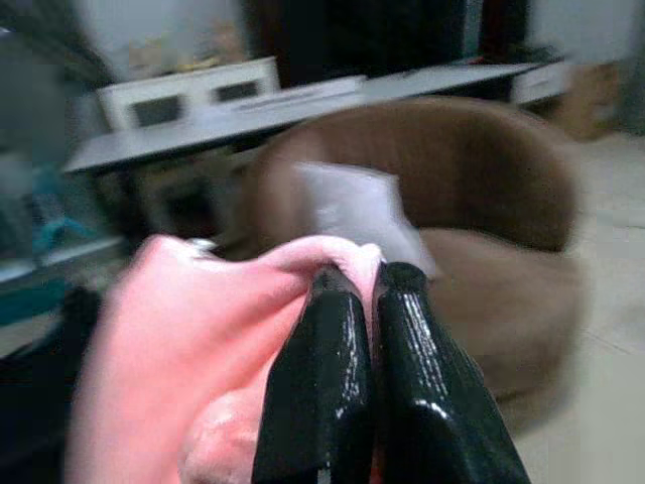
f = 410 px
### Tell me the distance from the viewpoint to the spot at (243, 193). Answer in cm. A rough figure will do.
102 centimetres

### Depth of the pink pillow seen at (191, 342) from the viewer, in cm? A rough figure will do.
12 centimetres

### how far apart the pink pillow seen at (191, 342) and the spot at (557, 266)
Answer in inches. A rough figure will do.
38 inches

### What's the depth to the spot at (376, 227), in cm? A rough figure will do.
85 centimetres

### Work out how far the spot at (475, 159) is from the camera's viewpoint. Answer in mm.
1044 millimetres

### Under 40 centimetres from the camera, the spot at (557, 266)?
no

